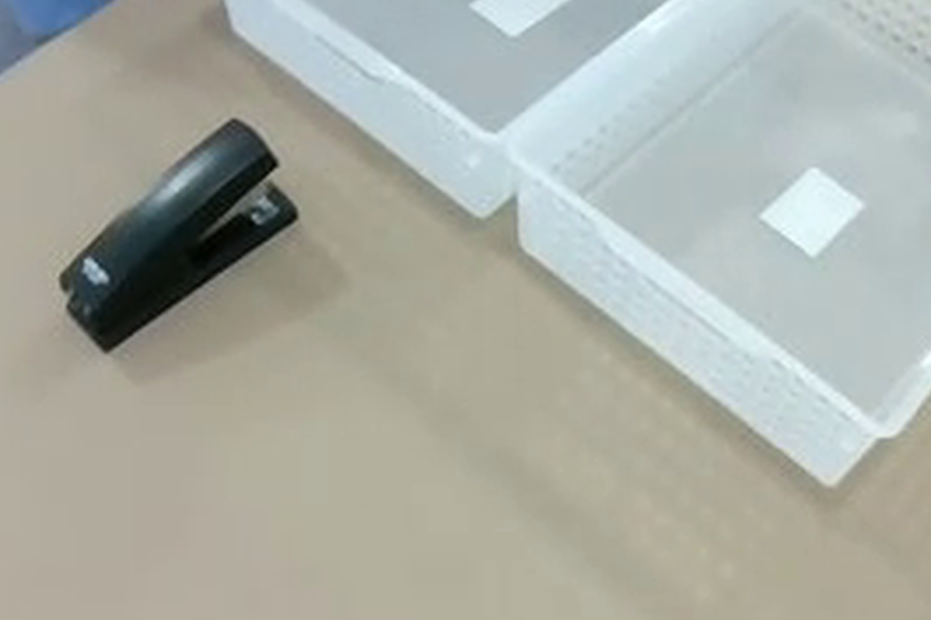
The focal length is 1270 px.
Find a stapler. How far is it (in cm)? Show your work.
Location: (180, 232)
Edge pixels: (68, 307), (274, 161)
Size in the image = sqrt((274 - 68)^2 + (307 - 161)^2) = 252 px
Physical size: about 11.6 cm
Depth = focal length * physical size / size in the image = 1270 * 11.6 / 252 = 58.5 cm
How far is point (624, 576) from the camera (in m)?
0.54
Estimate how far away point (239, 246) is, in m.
0.60
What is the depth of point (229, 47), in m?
0.68
